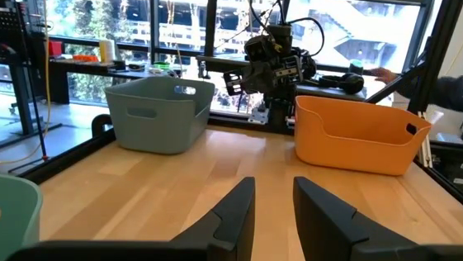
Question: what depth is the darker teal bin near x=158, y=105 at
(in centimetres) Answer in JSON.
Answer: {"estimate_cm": 49.8}

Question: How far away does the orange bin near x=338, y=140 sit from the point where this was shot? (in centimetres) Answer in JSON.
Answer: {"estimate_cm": 54.3}

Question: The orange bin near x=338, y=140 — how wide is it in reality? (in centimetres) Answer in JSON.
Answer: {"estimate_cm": 25.9}

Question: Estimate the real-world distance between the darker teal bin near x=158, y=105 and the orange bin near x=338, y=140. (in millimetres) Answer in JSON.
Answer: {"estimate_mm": 360}

